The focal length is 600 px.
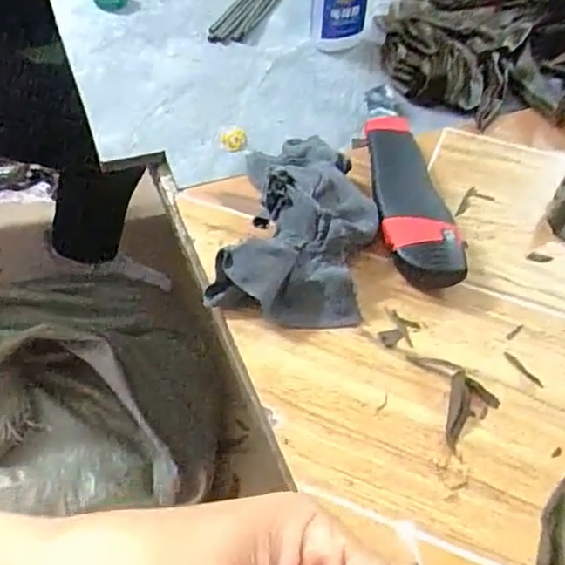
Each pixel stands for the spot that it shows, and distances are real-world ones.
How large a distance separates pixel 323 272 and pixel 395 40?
24.9 centimetres

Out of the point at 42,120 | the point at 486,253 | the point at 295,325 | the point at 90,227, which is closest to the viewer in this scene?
the point at 295,325

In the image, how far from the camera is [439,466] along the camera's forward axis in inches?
10.37

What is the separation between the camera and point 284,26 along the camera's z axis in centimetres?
50.6

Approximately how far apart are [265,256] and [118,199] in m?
0.781

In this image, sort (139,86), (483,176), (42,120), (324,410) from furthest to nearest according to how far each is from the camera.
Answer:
1. (42,120)
2. (139,86)
3. (483,176)
4. (324,410)

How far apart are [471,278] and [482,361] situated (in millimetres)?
52

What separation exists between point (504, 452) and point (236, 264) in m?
0.152

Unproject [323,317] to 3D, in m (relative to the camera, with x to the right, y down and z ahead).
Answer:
(0.021, 0.018, 0.310)

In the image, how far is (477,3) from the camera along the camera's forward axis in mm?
509

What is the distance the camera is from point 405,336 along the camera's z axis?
30.7cm

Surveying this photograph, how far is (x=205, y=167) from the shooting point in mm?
394

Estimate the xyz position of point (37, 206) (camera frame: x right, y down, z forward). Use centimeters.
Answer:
(-54.6, -17.0, 133.7)

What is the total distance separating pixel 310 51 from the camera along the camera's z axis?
0.482 meters

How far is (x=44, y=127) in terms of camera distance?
2.941ft

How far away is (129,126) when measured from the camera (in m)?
0.415

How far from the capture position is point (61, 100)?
0.850 metres

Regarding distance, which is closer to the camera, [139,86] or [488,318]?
[488,318]

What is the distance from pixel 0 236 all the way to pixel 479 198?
103.9cm

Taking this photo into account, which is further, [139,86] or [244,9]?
[244,9]

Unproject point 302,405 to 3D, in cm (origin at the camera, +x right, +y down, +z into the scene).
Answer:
(0.9, 5.8, 28.1)

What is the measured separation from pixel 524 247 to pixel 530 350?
2.84 inches

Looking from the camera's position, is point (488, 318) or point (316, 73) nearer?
point (488, 318)
